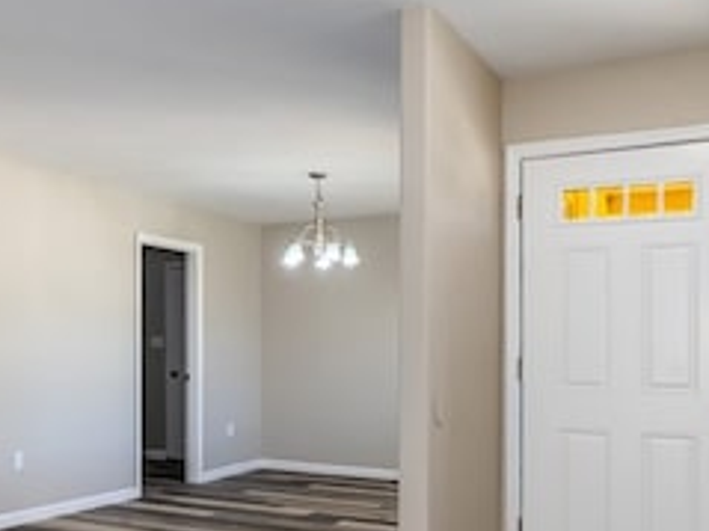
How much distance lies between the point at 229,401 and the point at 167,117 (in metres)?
3.77

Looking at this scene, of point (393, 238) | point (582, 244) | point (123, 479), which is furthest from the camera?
point (393, 238)

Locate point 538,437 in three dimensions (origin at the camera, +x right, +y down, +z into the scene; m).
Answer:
(0.85, 0.82, 3.69)

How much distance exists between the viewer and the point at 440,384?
3108 millimetres

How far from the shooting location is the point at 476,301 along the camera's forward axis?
3562mm

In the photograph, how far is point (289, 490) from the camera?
6.65 metres

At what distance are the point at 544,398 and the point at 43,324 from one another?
3628 millimetres

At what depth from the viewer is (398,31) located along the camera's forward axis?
334 centimetres

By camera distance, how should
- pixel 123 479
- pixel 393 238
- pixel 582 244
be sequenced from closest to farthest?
pixel 582 244 → pixel 123 479 → pixel 393 238

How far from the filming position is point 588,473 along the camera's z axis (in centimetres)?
359

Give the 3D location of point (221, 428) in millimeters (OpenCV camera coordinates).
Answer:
(-1298, 1593, 7428)

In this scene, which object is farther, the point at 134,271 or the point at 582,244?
the point at 134,271

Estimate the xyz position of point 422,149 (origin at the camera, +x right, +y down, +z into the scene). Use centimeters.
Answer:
(24, -41, 304)

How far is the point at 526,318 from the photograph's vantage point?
3784mm

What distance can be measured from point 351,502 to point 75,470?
7.07 ft

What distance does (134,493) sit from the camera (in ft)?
20.5

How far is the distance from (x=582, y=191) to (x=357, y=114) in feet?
4.38

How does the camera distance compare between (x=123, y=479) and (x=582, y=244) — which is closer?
(x=582, y=244)

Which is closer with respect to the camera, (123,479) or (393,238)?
(123,479)

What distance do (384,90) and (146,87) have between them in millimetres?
1172

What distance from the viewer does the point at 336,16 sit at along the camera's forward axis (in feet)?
10.6

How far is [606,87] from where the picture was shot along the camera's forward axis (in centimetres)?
376

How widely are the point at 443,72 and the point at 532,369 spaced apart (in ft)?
4.65
